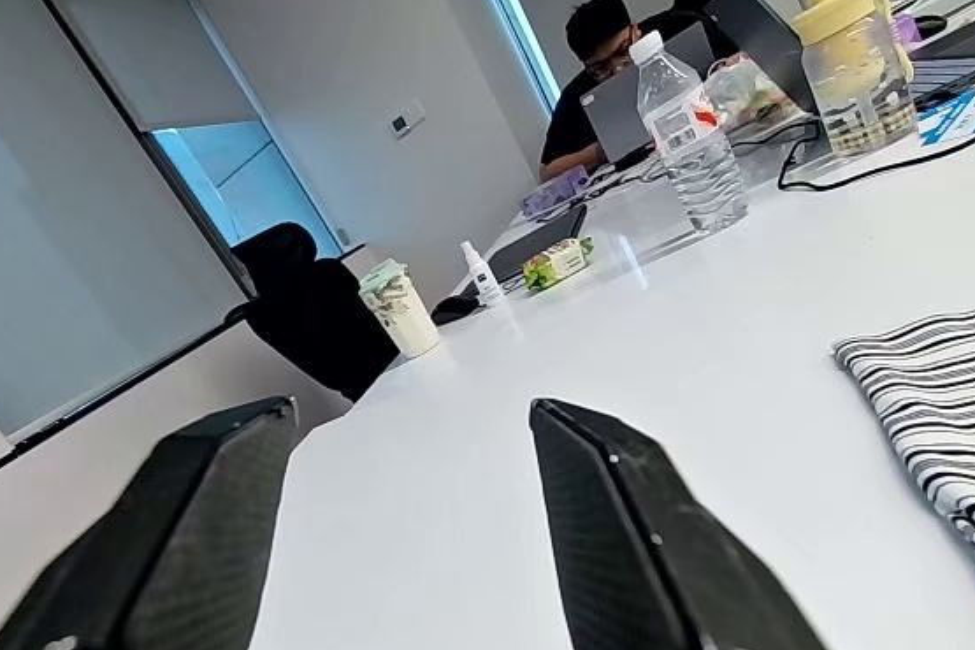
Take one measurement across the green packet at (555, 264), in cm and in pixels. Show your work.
Real span ~ 11.4 cm
Endpoints: (525, 280), (593, 246)
Span in the image = sqrt((593 - 525)**2 + (280 - 246)**2) = 76 px
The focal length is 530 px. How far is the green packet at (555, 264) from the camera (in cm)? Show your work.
Distance = focal length * real span / span in the image = 530 * 11.4 / 76 = 79.5 cm
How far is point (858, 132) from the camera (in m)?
0.579
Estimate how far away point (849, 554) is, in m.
0.215
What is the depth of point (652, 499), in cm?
6.4
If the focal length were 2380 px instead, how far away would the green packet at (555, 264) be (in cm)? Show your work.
Distance = focal length * real span / span in the image = 2380 * 11.4 / 76 = 357.0 cm
